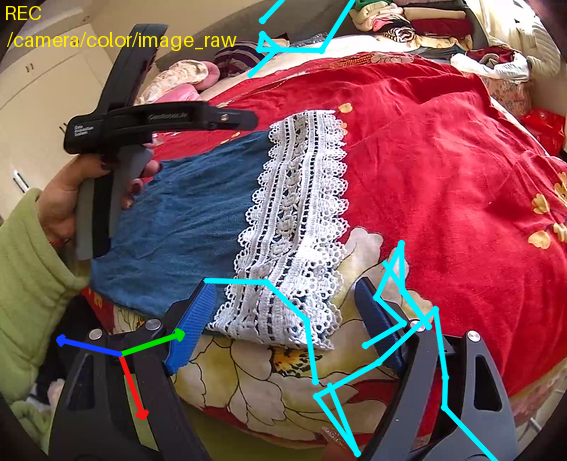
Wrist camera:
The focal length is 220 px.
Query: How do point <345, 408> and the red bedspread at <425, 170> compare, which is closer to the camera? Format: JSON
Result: {"value": "point <345, 408>"}
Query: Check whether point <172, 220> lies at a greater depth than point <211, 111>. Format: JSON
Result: {"value": true}
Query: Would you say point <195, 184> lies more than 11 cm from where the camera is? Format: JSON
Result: {"value": true}
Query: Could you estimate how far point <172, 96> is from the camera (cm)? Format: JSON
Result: {"value_cm": 85.7}
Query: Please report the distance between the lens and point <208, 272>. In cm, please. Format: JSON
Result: {"value_cm": 15.3}
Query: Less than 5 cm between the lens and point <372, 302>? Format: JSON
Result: {"value": false}
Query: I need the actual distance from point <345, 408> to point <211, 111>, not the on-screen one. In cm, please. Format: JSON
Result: {"value_cm": 18.9}
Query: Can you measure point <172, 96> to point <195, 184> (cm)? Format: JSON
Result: {"value_cm": 98.6}
